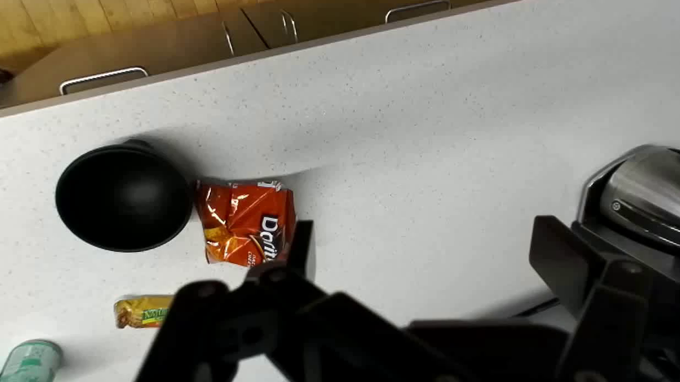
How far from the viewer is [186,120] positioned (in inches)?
17.83

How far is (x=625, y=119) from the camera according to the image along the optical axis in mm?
636

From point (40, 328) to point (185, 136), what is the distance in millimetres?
338

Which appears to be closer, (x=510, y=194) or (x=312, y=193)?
(x=312, y=193)

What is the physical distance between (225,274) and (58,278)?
0.20 metres

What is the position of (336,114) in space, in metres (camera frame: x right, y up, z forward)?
(-0.004, 0.094, 0.497)

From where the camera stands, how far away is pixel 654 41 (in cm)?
57.5

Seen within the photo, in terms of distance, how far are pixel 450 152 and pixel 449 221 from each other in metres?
0.13

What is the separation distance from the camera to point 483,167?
1.990 feet

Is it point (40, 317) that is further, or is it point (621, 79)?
point (621, 79)

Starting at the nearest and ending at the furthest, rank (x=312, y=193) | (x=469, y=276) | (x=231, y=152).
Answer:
1. (x=231, y=152)
2. (x=312, y=193)
3. (x=469, y=276)

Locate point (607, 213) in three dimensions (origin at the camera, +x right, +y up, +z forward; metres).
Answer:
(0.459, -0.038, 0.687)

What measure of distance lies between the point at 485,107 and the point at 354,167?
198 millimetres

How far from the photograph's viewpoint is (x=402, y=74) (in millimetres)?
494

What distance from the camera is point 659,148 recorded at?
2.204 feet

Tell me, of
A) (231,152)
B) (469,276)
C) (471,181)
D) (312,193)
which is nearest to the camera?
(231,152)

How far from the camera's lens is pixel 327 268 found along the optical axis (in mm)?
626

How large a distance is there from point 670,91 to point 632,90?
3.11 inches

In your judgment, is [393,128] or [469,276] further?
[469,276]

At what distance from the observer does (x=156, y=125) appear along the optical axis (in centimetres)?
44.7

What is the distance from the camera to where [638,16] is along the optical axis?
546 millimetres

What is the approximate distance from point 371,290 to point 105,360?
41.3 cm

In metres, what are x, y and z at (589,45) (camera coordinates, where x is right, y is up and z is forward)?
(0.340, 0.199, 0.548)
